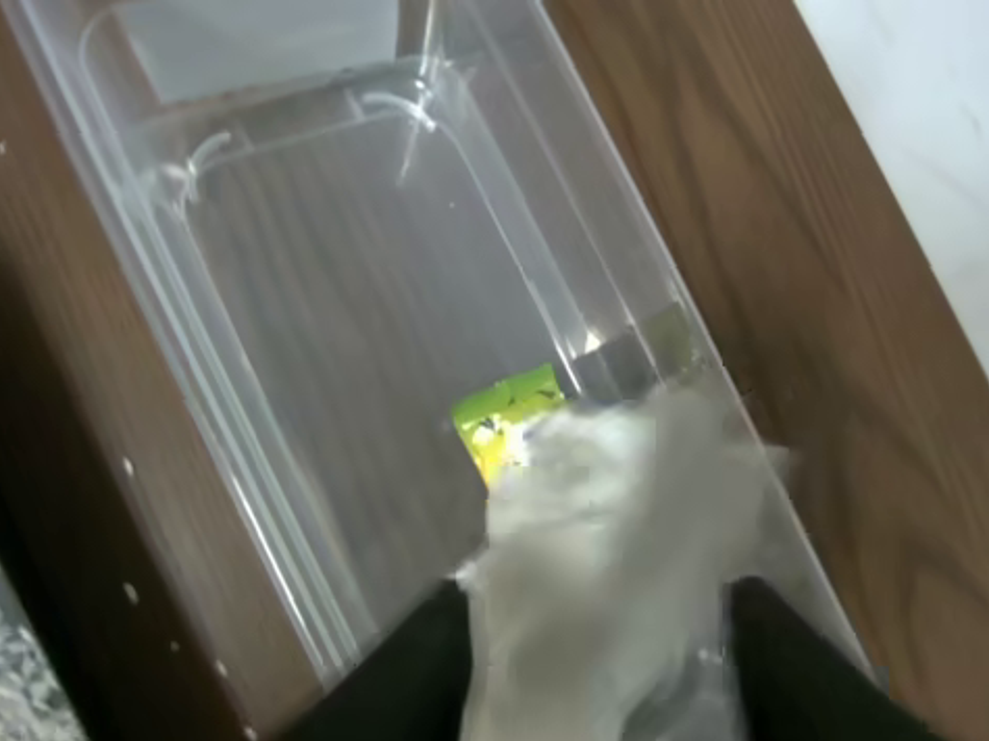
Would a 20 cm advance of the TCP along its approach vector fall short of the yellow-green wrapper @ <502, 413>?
No.

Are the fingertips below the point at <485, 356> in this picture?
Yes.

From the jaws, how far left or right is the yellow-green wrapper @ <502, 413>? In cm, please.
3.3 cm to the left.

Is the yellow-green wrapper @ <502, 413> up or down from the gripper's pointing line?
Down.

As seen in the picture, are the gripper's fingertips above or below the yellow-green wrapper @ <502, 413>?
Below.

